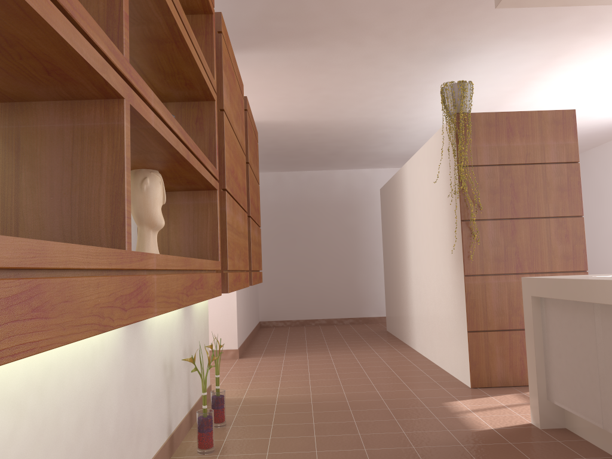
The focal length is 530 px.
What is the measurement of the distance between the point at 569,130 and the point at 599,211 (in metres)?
4.36

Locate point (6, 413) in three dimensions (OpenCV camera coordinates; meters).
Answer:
(-0.67, 0.41, 1.18)

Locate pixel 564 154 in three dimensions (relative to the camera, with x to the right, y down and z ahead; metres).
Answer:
(1.91, -0.55, 3.91)

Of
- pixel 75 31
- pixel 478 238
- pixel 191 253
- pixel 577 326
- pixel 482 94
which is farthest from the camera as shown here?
pixel 482 94

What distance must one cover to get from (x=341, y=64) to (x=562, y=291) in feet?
8.23

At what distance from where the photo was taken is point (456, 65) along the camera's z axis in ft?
14.1

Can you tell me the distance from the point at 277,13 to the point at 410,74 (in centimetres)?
157

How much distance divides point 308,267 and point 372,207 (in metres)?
1.43

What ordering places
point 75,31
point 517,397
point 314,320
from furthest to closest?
1. point 314,320
2. point 517,397
3. point 75,31

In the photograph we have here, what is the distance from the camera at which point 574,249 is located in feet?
12.6

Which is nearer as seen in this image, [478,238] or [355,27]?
[355,27]

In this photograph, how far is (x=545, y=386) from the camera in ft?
9.24

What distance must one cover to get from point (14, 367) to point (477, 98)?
490 cm

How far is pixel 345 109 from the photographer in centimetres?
540

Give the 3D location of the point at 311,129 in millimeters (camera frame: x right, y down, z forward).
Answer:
(59, -1150, 6127)

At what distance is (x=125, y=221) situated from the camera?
91 centimetres

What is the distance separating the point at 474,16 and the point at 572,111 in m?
1.12

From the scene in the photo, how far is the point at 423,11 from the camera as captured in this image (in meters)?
3.37

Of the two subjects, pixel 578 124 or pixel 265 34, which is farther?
pixel 578 124

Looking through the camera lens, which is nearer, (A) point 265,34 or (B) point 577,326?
(B) point 577,326

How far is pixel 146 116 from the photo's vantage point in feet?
3.47

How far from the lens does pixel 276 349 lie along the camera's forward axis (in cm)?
598

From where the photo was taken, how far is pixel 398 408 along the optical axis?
3312 mm
